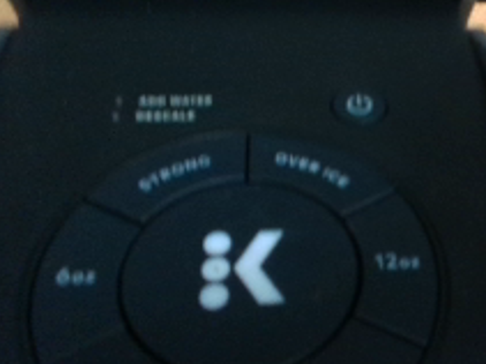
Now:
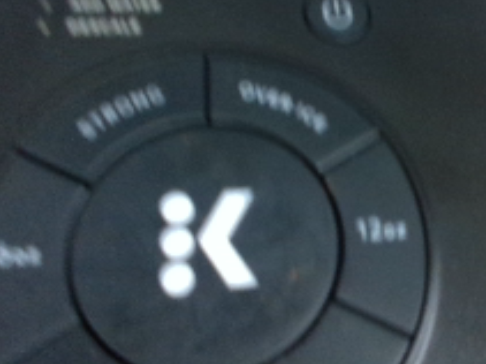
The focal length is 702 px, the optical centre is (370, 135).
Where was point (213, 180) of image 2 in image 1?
[249, 223]
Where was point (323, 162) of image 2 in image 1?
[345, 210]
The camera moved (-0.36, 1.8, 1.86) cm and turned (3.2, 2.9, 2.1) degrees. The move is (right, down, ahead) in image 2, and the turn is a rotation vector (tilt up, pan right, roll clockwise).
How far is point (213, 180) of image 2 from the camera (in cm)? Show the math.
Same point in image 1: (249, 223)
Lens distortion: small
With the camera's turn undone = (249, 223) rotated by (-3.2, -2.9, -2.1) degrees = (215, 269)
Disparity in y = 269 - 180 = 89 px
Pixels from centre = 269 - 135 = 134 px
Depth = (focal length * move down - pixels from centre * move ahead) / disparity = (702 * 1.8 - 134 * 1.86) / 89 = (1263.6 - 249.24) / 89 = 1014.36 / 89 = 11.4 cm
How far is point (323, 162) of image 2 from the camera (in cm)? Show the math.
Same point in image 1: (345, 210)
Lens distortion: small
With the camera's turn undone = (345, 210) rotated by (-3.2, -2.9, -2.1) degrees = (313, 252)
Disparity in y = 252 - 162 = 90 px
Pixels from centre = 252 - 135 = 117 px
Depth = (focal length * move down - pixels from centre * move ahead) / disparity = (702 * 1.8 - 117 * 1.86) / 90 = (1263.6 - 217.62) / 90 = 1045.98 / 90 = 11.6 cm
